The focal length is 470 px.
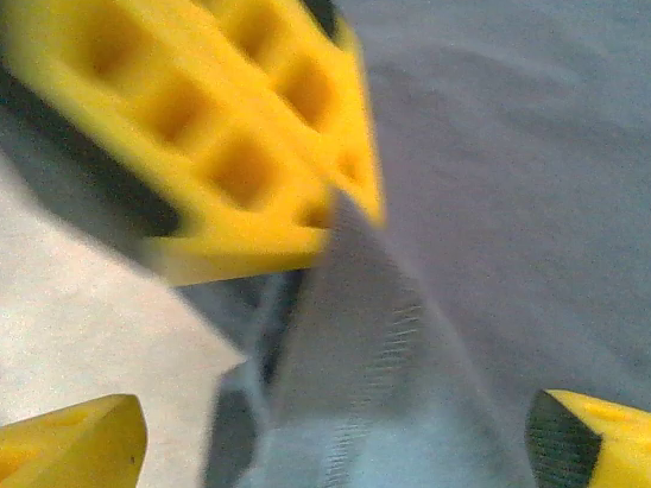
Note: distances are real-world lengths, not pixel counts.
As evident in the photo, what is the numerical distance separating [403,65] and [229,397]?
0.738ft

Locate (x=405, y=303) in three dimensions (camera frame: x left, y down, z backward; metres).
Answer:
(-0.014, 0.011, -0.084)

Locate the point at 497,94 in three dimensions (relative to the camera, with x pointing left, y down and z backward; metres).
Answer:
(-0.102, -0.089, -0.275)

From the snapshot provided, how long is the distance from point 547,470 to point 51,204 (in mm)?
98

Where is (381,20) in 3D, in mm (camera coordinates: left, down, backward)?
(-40, -158, -328)

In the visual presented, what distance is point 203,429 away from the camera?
0.187m

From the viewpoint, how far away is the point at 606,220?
0.723 feet

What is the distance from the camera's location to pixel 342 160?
0.270 ft

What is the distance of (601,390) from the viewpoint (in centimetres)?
17.8

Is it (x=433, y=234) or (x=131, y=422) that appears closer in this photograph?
(x=131, y=422)

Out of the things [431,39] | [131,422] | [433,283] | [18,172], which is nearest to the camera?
[18,172]

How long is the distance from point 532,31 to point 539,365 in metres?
0.230

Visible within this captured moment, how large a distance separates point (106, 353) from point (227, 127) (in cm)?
17.8

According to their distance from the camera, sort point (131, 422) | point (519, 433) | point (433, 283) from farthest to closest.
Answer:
1. point (433, 283)
2. point (519, 433)
3. point (131, 422)

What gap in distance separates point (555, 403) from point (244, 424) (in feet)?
0.434

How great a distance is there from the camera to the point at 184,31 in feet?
0.208

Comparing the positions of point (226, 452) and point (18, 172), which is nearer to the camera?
point (18, 172)

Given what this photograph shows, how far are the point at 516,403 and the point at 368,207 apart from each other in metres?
0.134

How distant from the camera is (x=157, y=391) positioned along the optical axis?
0.198 meters

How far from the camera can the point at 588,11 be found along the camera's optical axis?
0.312 m

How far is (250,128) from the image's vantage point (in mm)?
69

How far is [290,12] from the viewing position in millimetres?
74

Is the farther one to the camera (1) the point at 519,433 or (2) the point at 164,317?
(2) the point at 164,317
